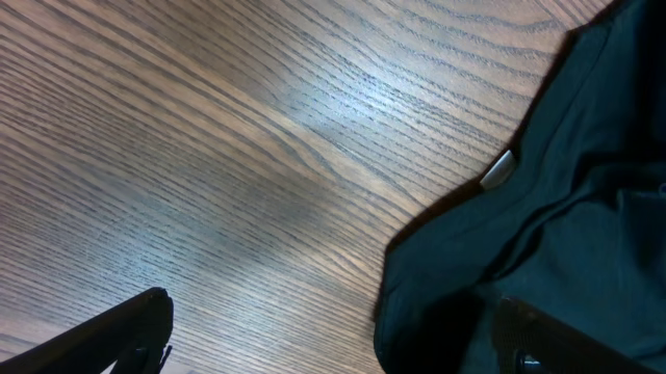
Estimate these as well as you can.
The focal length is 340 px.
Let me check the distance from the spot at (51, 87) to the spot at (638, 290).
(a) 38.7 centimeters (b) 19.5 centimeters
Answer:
a
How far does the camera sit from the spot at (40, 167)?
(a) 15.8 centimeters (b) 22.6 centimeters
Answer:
a
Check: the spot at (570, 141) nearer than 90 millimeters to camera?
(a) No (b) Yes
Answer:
a
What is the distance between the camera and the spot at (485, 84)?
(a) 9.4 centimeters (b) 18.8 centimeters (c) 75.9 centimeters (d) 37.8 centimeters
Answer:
b
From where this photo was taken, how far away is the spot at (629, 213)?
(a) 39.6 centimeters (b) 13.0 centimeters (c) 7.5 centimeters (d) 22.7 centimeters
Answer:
d
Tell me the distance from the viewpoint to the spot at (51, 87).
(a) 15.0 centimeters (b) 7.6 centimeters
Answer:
a
